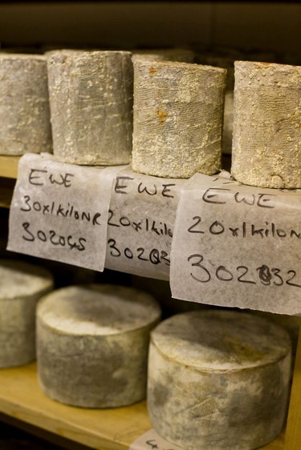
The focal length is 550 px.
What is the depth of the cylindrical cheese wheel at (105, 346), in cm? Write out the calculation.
Endpoints: (35, 315), (161, 315)
True size ≈ 25.1 cm
Size in the image = 161 - 35 = 126 px
Depth = focal length * true size / size in the image = 550 * 25.1 / 126 = 109.6 cm
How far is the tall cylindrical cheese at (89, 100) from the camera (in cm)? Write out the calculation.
Endpoints: (91, 50), (91, 165)
True size ≈ 19.3 cm
Size in the image = 165 - 50 = 115 px
Depth = focal length * true size / size in the image = 550 * 19.3 / 115 = 92.3 cm
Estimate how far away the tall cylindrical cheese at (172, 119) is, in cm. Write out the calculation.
Endpoints: (178, 62), (178, 178)
True size ≈ 18.1 cm
Size in the image = 178 - 62 = 116 px
Depth = focal length * true size / size in the image = 550 * 18.1 / 116 = 85.8 cm
